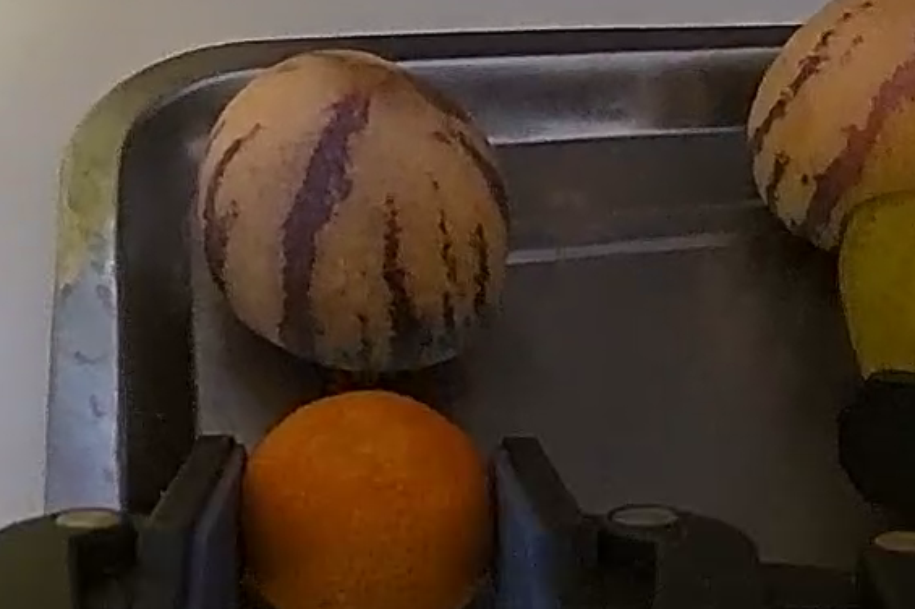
If I'm looking through this camera, how far away is the small smooth orange at column 368, row 498?
13.4 cm
If I'm looking through this camera, how far away is the striped melon at column 350, row 190?
17.1 cm
How wide must the gripper open to fit around the striped melon at column 350, row 190?
4.8 cm
